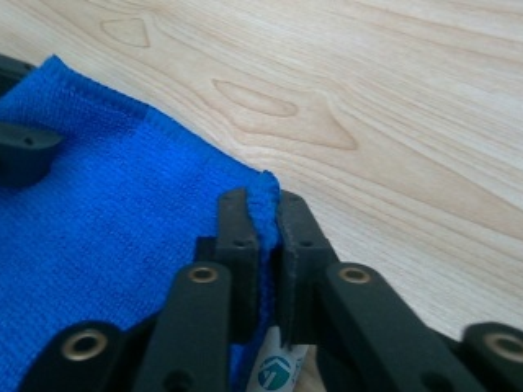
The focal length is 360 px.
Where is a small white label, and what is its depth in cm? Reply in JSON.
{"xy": [278, 365], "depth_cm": 7.9}
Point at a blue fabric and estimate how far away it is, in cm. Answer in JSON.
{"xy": [13, 263], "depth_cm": 10.0}
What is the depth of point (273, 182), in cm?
10.7
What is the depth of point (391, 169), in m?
0.118
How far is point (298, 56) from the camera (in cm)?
14.3
